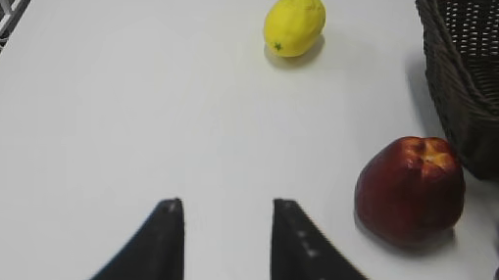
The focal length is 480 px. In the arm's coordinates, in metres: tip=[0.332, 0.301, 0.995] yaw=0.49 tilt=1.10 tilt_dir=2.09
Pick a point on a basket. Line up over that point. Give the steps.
Basket: pixel (474, 17)
Where the gripper would land: below the image
Gap right in the image ≈ 0.226 m
Gap up in the image ≈ 0.315 m
Image right, in the arm's axes = (cos(yaw), sin(yaw)) = (cos(0.49), sin(0.49)) = (0.882, 0.471)
Image up, in the arm's axes = (-sin(yaw), cos(yaw)) = (-0.471, 0.882)
Move = gap right × image right + gap up × image up = 0.226 × (0.882, 0.471) + 0.315 × (-0.471, 0.882) = (0.051, 0.384) m
New position = tip + move = (0.332, 0.301) + (0.051, 0.384) = (0.383, 0.685) m
Distance to move = √(0.051² + 0.384²) = 0.387 m
Lined up before moving (within 0.02 m)? 0.387 ≥ 0.02, so no
